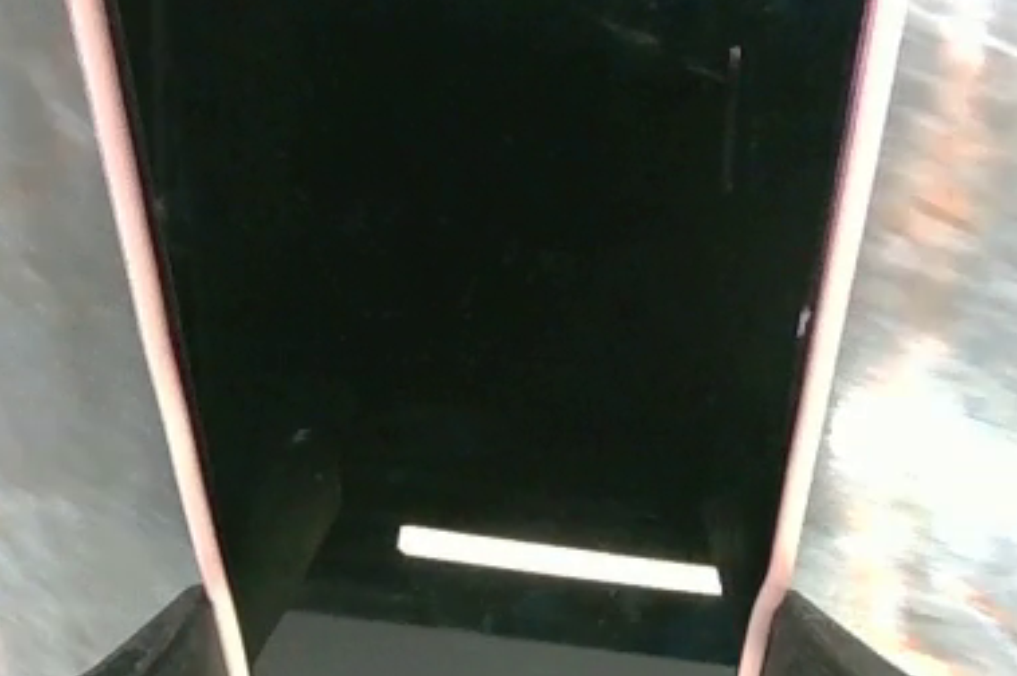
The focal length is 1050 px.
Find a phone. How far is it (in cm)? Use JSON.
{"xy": [489, 111], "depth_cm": 9.9}
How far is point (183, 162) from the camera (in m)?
0.103
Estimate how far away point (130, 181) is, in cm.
10.5
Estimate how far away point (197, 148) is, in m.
0.102
